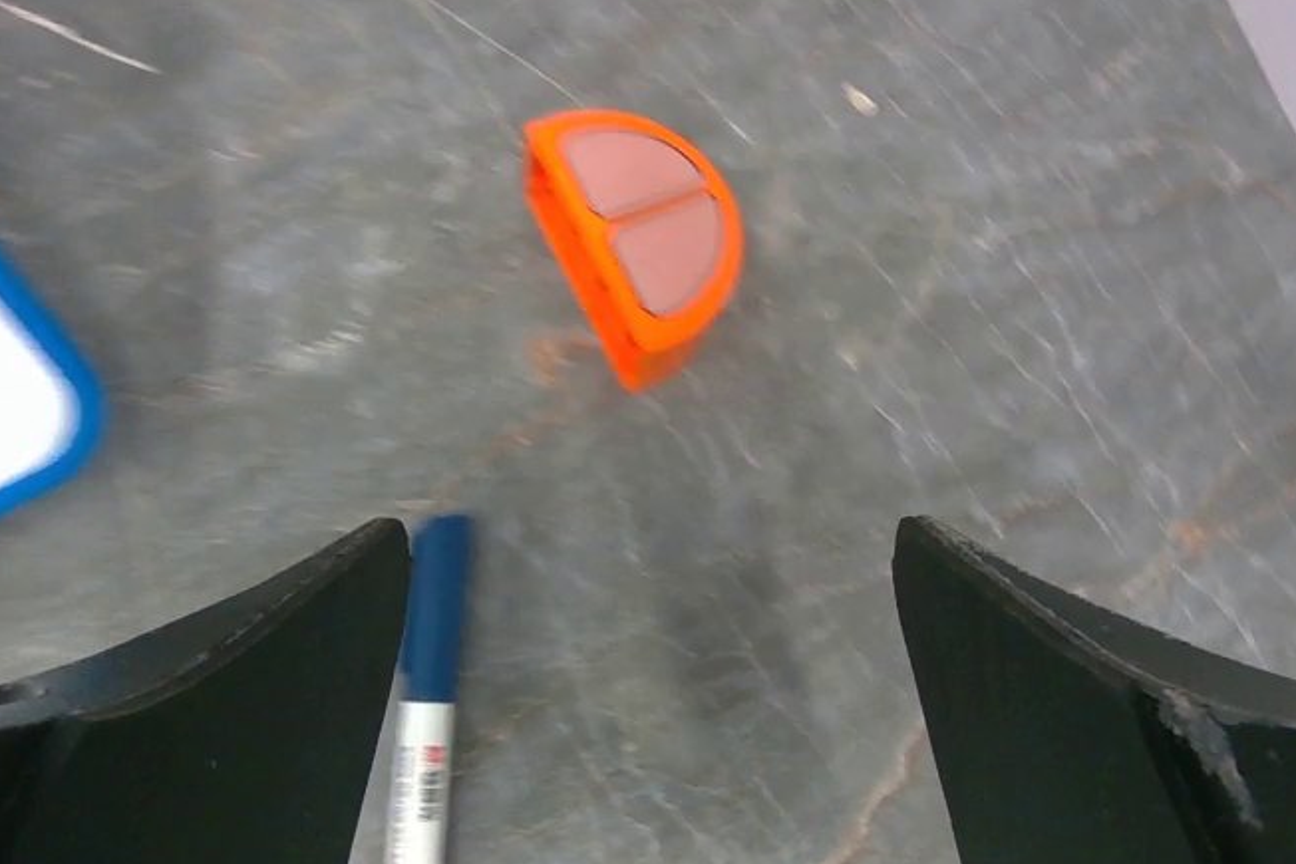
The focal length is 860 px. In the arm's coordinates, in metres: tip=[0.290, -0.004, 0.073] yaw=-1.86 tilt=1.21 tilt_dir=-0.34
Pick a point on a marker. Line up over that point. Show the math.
Marker: at (428, 668)
Spot straight below the gripper: (623, 588)
Error right in the picture ≈ -0.043 m
Error up in the picture ≈ -0.020 m
Picture right, in the arm's axes = (cos(yaw), sin(yaw)) = (cos(-1.86), sin(-1.86)) = (-0.285, -0.958)
Picture up, in the arm's axes = (-sin(yaw), cos(yaw)) = (0.958, -0.285)
Move = error right × picture right + error up × picture up = -0.043 × (-0.285, -0.958) + (-0.020) × (0.958, -0.285) = (-0.007, 0.047) m
Goal = tip + move = (0.290, -0.004) + (-0.007, 0.047) = (0.283, 0.043) m
Length of the move = √((-0.007)² + 0.047²) = 0.048 m
Lined up before the move (within 0.02 m)? 0.048 ≥ 0.02, so no
